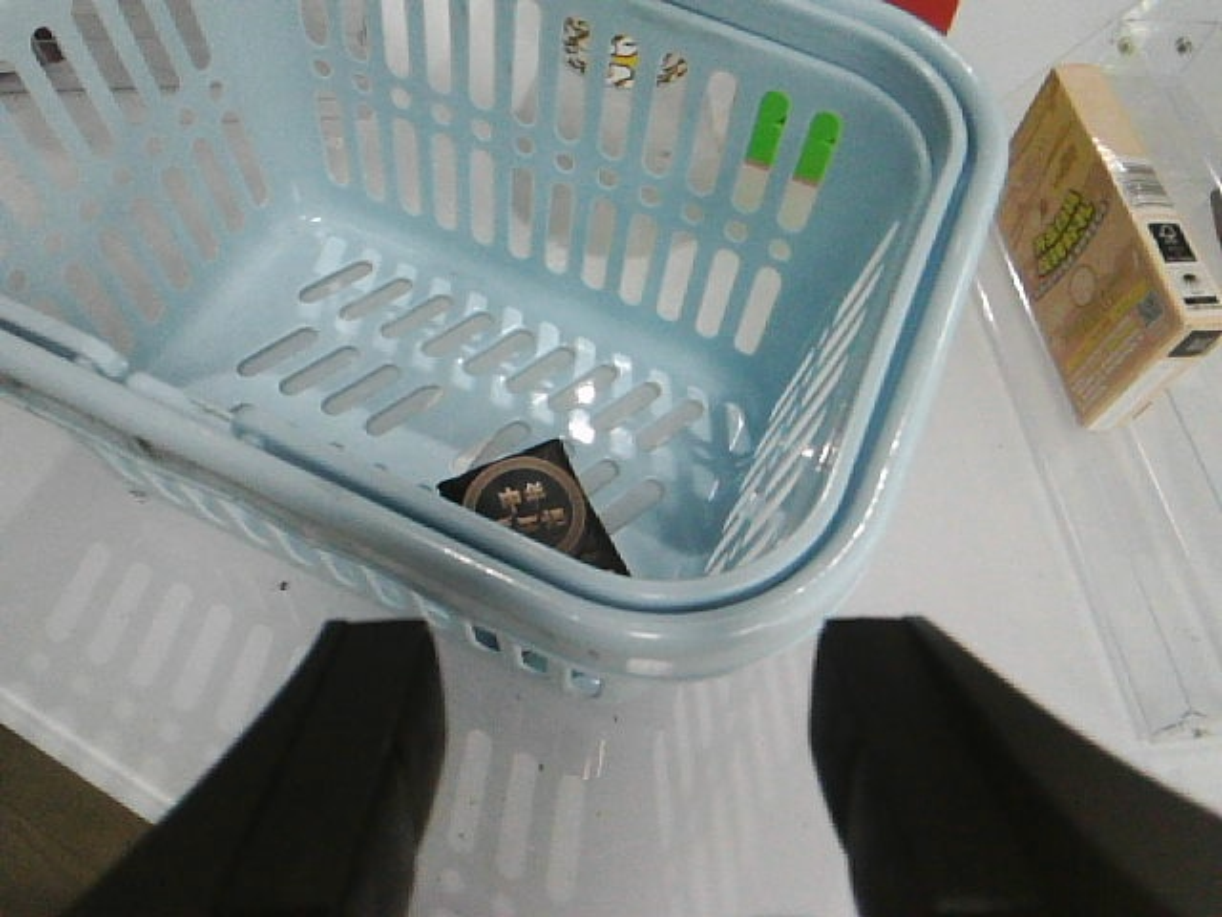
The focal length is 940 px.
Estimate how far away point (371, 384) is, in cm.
42.3
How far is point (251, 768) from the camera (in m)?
0.085
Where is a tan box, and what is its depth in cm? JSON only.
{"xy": [1127, 306], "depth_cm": 40.6}
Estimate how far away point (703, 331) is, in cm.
42.2
